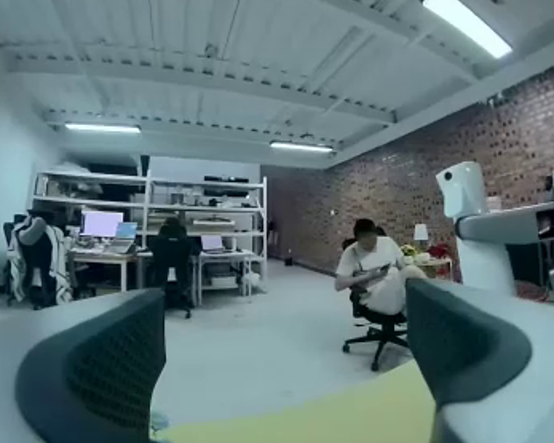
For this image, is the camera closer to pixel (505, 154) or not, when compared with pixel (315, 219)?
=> Yes
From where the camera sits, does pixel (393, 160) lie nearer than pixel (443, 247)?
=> No
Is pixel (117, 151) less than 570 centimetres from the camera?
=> Yes
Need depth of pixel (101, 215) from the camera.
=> Somewhere near 304 centimetres.
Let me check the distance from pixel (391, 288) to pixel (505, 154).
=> That's roughly 201 centimetres.
